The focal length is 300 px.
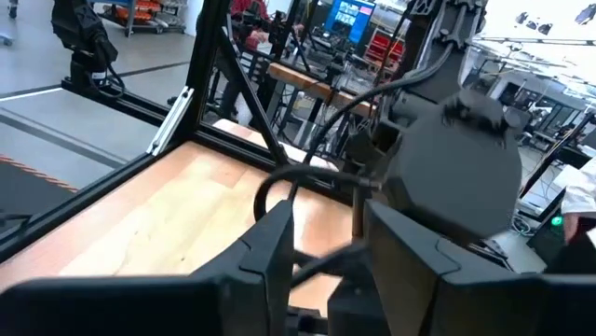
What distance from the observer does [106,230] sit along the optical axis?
1.204 ft

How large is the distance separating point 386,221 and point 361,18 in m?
3.310

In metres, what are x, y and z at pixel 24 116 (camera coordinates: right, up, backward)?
(-1.772, 0.342, -1.948)

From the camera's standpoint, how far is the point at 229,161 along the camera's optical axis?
62.3 cm

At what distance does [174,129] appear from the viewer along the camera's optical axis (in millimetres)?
575

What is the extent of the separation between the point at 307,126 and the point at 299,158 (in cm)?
259.0

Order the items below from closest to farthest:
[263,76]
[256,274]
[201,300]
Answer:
[201,300], [256,274], [263,76]

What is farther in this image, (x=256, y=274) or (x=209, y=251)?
(x=209, y=251)

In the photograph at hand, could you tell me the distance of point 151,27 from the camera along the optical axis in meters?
4.497

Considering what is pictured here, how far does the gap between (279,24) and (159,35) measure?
3.596 meters

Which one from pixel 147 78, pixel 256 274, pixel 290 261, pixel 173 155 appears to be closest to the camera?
pixel 256 274

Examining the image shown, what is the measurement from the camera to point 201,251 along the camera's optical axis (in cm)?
39.3

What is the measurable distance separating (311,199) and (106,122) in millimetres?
2212

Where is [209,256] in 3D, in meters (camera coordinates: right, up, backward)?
(-0.112, -0.112, -0.389)

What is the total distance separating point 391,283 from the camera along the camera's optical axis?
8.1 cm

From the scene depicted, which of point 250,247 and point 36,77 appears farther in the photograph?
point 36,77

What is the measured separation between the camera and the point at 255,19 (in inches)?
73.46

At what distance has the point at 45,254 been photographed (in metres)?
0.313

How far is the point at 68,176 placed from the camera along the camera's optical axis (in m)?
1.606

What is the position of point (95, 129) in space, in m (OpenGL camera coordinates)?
(-1.418, 0.278, -2.110)

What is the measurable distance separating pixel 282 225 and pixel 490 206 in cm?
10.5

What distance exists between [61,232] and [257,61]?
1815 mm

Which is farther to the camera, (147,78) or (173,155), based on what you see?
(147,78)
